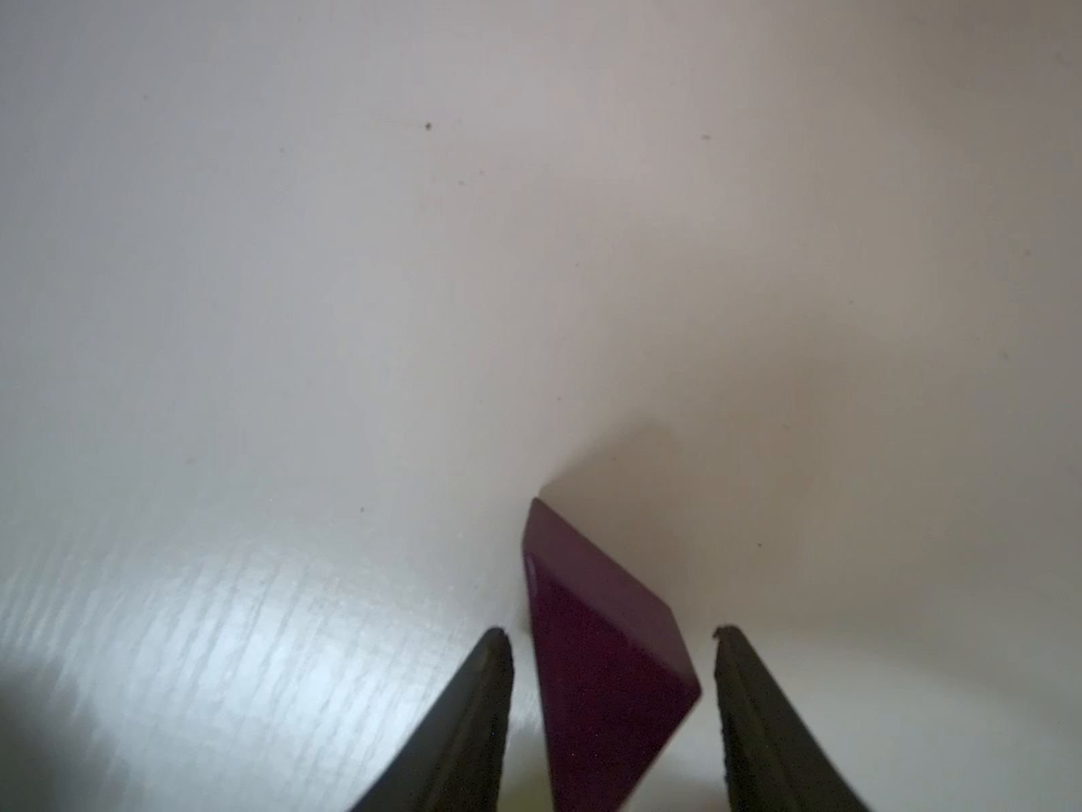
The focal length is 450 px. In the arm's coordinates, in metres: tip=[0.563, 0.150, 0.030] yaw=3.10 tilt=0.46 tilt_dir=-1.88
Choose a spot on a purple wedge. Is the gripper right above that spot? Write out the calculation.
Purple wedge: pixel (601, 667)
Spot straight below the gripper: (608, 658)
Gap right in the image ≈ -0.004 m
Gap up in the image ≈ 0.009 m
Image right, in the arm's axes = (cos(yaw), sin(yaw)) = (cos(3.10), sin(3.10)) = (-0.999, 0.042)
Image up, in the arm's axes = (-sin(yaw), cos(yaw)) = (-0.042, -0.999)
Move = gap right × image right + gap up × image up = -0.004 × (-0.999, 0.042) + 0.009 × (-0.042, -0.999) = (0.004, -0.009) m
Goal = tip + move = (0.563, 0.150) + (0.004, -0.009) = (0.567, 0.141) m
Length of the move = √(0.004² + (-0.009)²) = 0.010 m
Lined up (within 0.02 m)? 0.010 < 0.02, so yes
